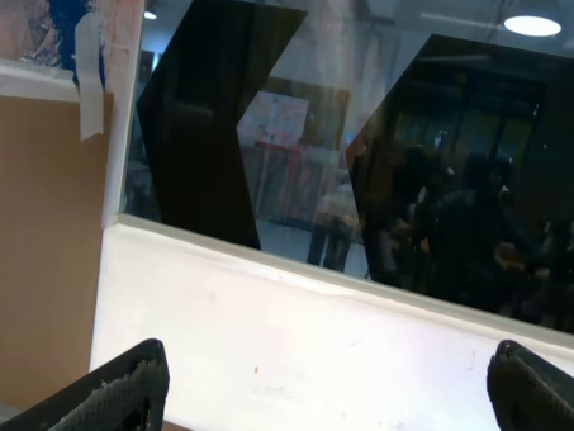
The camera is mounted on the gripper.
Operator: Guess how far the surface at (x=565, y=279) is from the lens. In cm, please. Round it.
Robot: Around 62 centimetres.
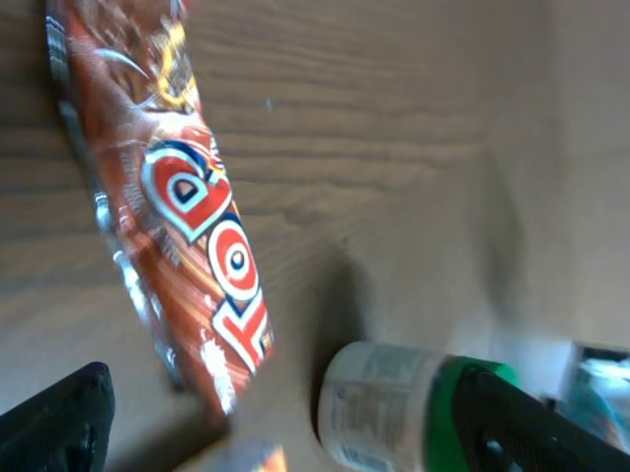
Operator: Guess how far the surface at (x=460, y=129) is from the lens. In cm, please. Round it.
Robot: Around 43 centimetres.
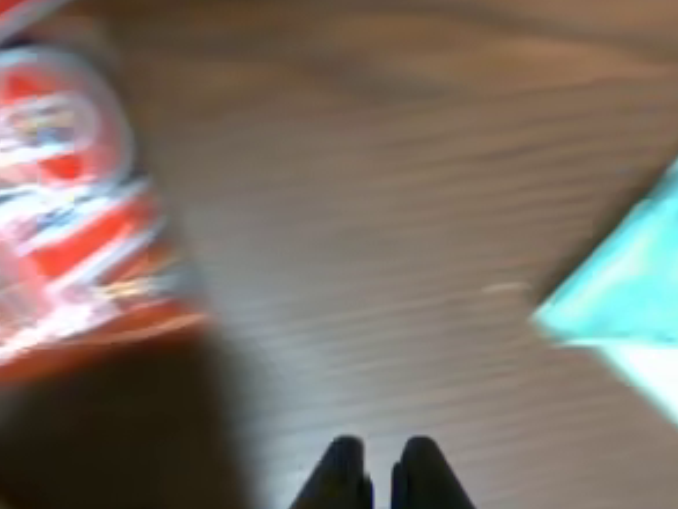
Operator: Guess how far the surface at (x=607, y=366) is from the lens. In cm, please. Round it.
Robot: Around 22 centimetres.
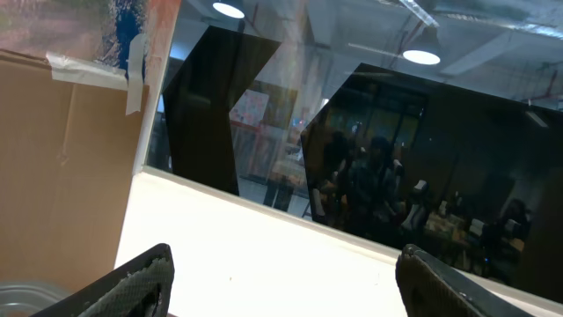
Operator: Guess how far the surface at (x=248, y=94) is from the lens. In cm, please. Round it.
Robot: Around 75 centimetres.
